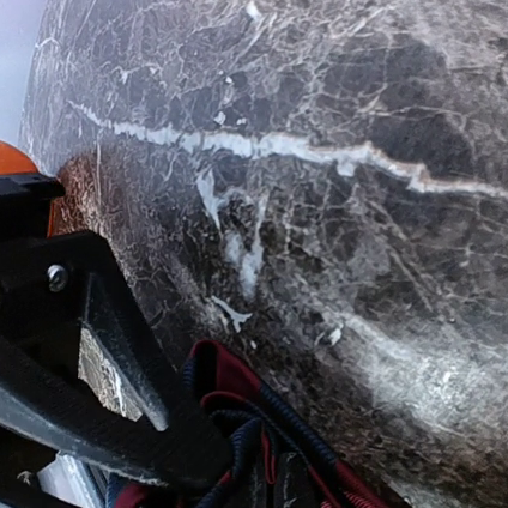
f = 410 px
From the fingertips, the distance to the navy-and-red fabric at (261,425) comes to 0.012m.
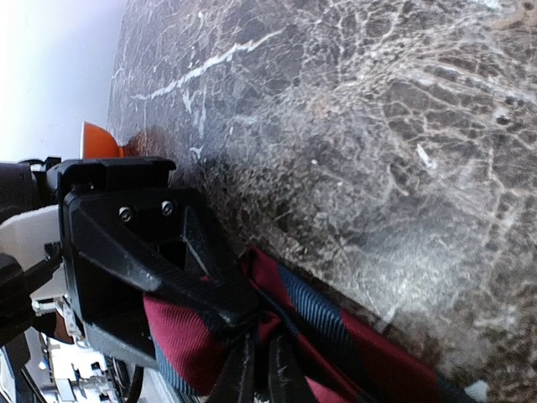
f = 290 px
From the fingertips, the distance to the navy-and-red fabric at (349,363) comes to 0.036m.
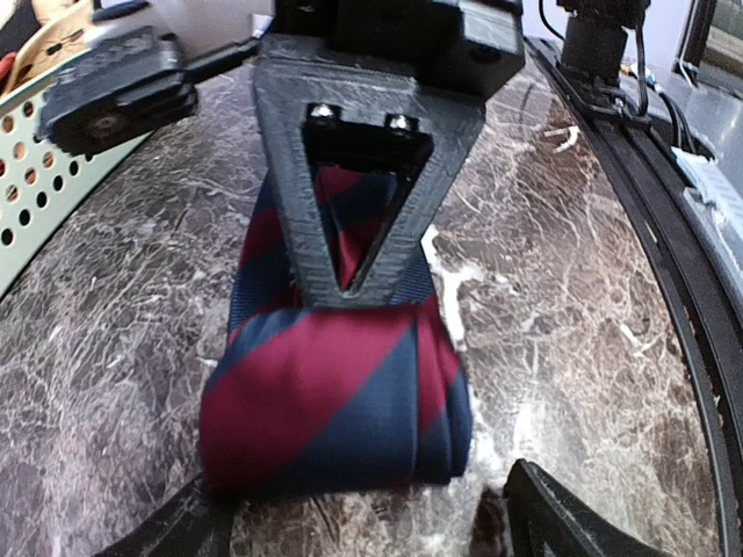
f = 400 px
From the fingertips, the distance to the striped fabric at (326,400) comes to 0.034m.
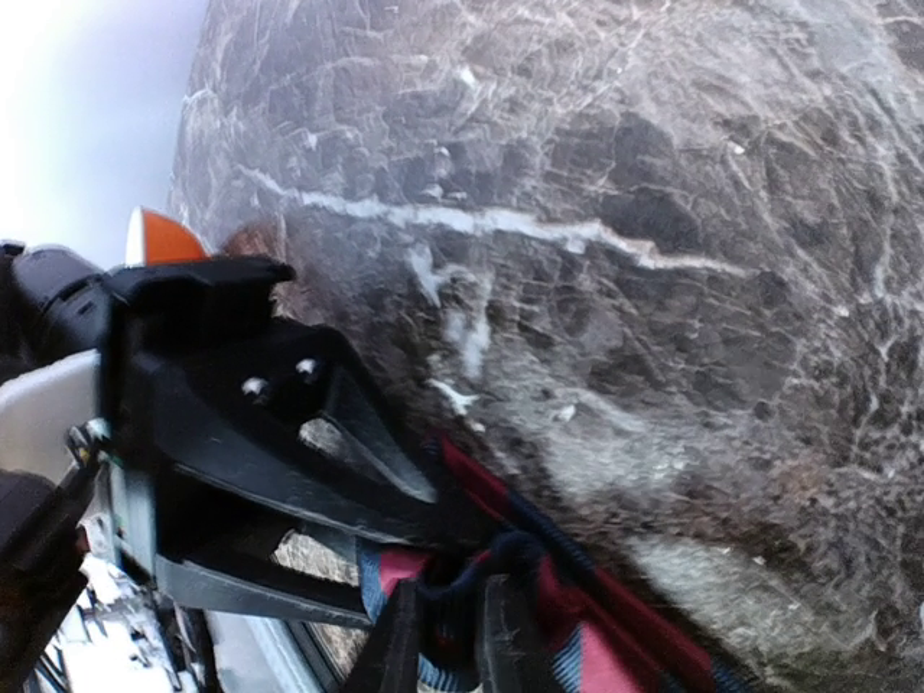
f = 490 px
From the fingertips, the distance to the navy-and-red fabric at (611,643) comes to 0.034m.
